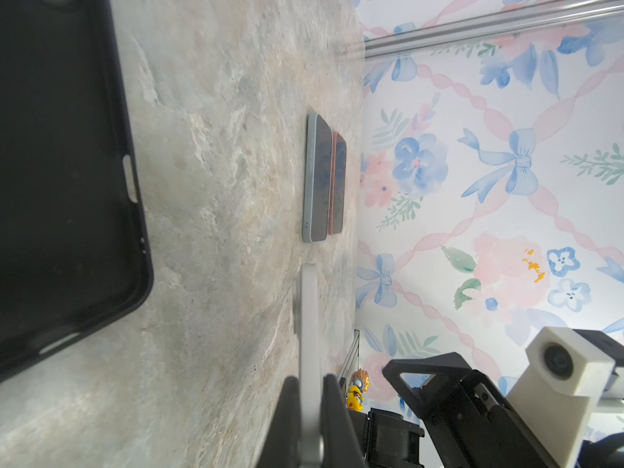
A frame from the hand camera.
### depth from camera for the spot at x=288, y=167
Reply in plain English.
Maybe 27.5 centimetres.

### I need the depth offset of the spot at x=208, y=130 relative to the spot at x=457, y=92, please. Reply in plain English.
-49.1 centimetres, approximately.

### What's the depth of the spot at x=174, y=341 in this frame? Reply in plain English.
Estimated at 14.5 centimetres.

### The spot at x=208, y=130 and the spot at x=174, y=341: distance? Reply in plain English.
~12.0 centimetres

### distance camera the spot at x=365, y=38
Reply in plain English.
It's roughly 68.2 centimetres from the lens.

